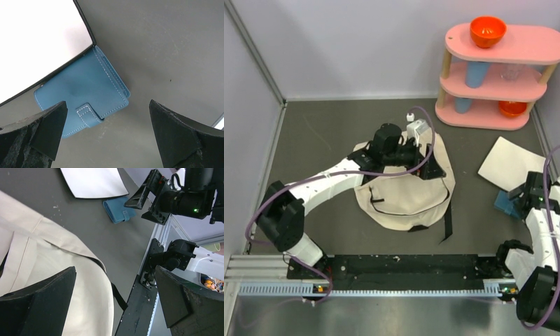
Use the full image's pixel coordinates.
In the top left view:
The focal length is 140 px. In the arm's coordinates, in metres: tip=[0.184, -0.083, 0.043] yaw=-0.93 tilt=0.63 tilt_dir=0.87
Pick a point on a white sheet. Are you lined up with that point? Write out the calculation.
White sheet: at (34, 42)
Where the gripper would land if it went straight down: (110, 100)
Error right in the image: about -0.092 m
Error up in the image: about 0.065 m
Image right, in the arm's axes = (cos(yaw), sin(yaw)) = (cos(-0.93), sin(-0.93)) = (0.598, -0.802)
Image up, in the arm's axes = (-sin(yaw), cos(yaw)) = (0.802, 0.598)
Move = error right * image right + error up * image up = -0.092 * (0.598, -0.802) + 0.065 * (0.802, 0.598) = (-0.003, 0.113) m
Target = tip + move = (0.184, -0.083) + (-0.003, 0.113) = (0.181, 0.030) m
Length of the move = sqrt((-0.003)^2 + 0.113^2) = 0.113 m
Lined up (within 0.02 m)? 0.113 >= 0.02, so no
